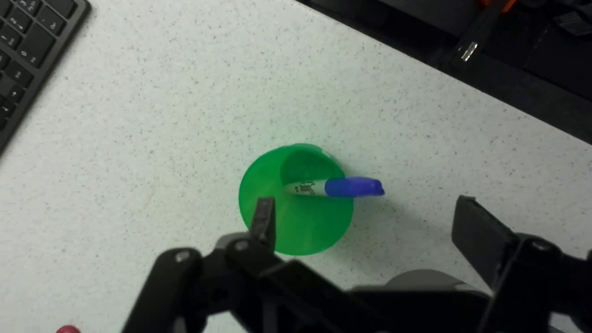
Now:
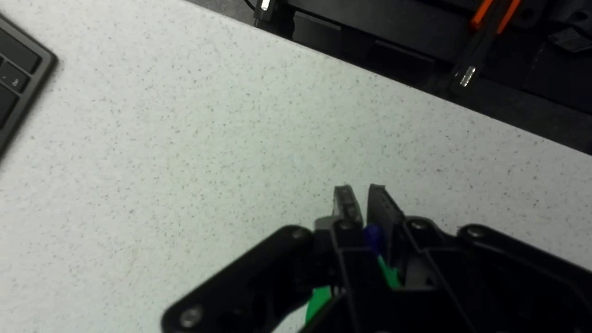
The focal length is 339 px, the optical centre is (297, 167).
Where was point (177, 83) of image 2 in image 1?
[198, 37]
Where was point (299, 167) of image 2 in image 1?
[303, 123]
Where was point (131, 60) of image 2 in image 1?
[157, 13]
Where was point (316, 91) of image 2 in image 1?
[324, 54]
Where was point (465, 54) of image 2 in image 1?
[471, 30]
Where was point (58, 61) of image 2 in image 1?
[91, 8]
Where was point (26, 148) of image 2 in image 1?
[60, 87]
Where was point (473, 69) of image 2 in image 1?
[475, 45]
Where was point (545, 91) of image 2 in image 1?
[544, 72]
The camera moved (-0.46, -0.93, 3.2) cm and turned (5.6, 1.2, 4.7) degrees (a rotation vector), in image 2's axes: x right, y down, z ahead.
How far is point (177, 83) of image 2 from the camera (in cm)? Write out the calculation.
In image 1: (198, 37)
Lens distortion: small
Corrected for the turn = (198, 37) rotated by (-5.6, -1.2, -4.7) degrees = (185, 82)
Shift in x = 185 − 177 = 8 px, too small to triangulate
Estimated depth ≈ 26.2 cm
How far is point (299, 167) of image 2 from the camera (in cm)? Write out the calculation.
In image 1: (303, 123)
Lens distortion: small
Corrected for the turn = (303, 123) rotated by (-5.6, -1.2, -4.7) degrees = (294, 156)
Shift in y = 156 − 167 = -11 px
Pixels from centre = 156 − 167 = -11 px
Depth = (focal length × move down − pixels from centre × move ahead) ÷ shift = (339 × (-0.93) − (-11) × 3.2) ÷ (-11) = (-315.27 − (-35.2)) ÷ (-11) = -280.07 ÷ (-11) = 25.5 cm
